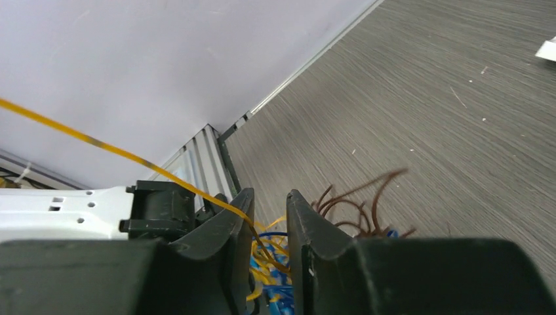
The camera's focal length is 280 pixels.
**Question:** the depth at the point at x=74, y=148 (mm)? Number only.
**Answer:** 553

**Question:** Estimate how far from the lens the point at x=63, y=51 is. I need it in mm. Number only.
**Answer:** 453

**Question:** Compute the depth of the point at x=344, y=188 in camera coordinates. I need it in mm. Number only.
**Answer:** 341

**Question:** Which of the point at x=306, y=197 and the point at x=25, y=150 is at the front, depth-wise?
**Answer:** point at x=306, y=197

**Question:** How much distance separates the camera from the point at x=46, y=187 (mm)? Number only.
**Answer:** 549

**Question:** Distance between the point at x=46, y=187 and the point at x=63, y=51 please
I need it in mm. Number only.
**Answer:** 269

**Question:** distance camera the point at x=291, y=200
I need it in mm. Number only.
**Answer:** 122

